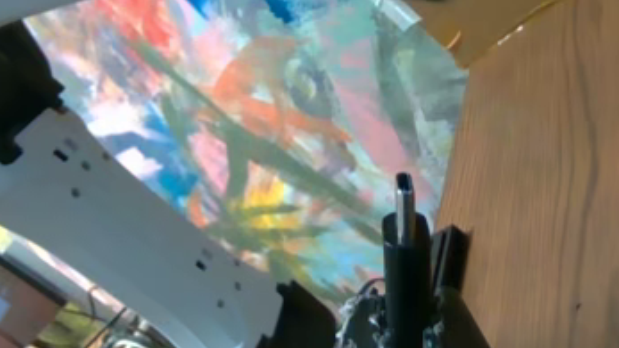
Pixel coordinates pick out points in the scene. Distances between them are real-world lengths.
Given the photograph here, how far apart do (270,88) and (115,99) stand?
13.93 inches

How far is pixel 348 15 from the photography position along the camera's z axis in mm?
874

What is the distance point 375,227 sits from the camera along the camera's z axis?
1202mm

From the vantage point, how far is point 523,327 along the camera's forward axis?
43.6 cm

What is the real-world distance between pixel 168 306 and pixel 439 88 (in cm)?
64.4

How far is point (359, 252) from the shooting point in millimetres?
1276

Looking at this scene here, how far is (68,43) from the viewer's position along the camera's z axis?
3.684 ft

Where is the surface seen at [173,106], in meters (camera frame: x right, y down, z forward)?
(-0.256, -0.133, 1.154)

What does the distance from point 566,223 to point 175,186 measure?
1.021 metres

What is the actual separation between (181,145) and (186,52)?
0.822ft

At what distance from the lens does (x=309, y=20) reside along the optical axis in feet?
2.975

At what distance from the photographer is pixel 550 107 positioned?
58.5 cm

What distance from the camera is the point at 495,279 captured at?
499 millimetres

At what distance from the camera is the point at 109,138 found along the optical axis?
1.306 metres

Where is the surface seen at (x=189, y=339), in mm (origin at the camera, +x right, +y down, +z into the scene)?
(-71, 101, 379)

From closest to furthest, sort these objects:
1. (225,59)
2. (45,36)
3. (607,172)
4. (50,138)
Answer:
(50,138) < (607,172) < (225,59) < (45,36)

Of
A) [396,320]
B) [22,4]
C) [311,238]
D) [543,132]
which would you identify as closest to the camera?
[396,320]

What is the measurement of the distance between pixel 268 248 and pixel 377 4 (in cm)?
71.8

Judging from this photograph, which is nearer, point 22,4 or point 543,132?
point 22,4

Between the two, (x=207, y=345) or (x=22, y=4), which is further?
(x=207, y=345)

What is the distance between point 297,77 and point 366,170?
22.7 cm

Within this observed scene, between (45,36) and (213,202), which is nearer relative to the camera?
(45,36)

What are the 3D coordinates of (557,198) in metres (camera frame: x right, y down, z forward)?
(0.219, 0.023, 0.490)
